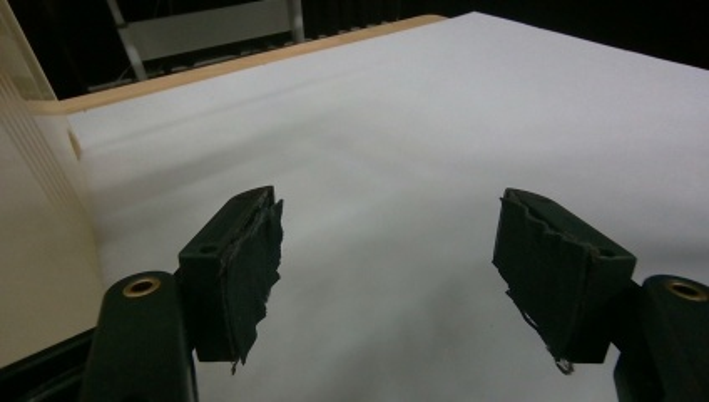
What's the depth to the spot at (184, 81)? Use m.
The camera is 0.422 m from the spot at (184, 81).

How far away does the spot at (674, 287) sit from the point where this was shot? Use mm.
Close to 66 mm.

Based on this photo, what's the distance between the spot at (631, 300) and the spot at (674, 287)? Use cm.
0.7 cm or so.

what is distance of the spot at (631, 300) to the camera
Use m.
Maybe 0.068 m.

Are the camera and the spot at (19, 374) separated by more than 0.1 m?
no

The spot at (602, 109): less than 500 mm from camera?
yes

